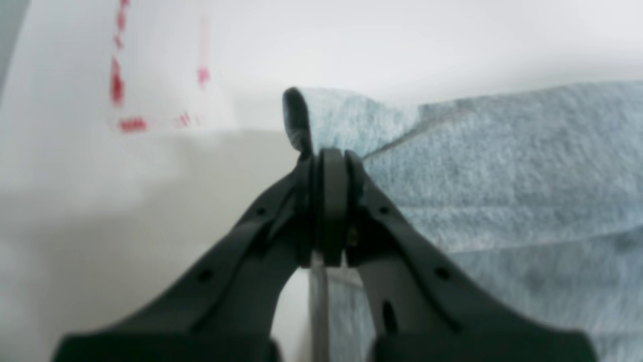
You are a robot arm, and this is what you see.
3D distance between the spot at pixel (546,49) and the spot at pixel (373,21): 12cm.
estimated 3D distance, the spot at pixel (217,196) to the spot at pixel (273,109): 7cm.
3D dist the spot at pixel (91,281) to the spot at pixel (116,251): 3cm.
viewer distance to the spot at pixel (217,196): 18cm.
